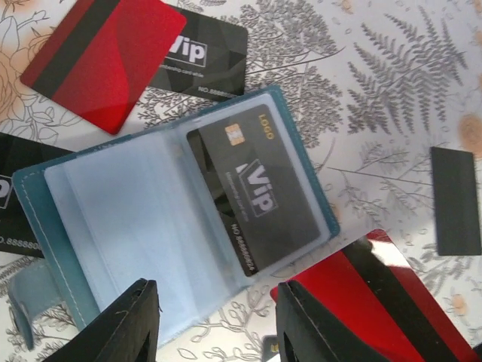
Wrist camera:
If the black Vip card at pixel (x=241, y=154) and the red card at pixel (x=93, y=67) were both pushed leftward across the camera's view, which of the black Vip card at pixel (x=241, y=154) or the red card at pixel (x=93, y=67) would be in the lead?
the red card
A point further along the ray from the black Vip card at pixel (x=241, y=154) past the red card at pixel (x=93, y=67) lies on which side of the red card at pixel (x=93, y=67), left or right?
left
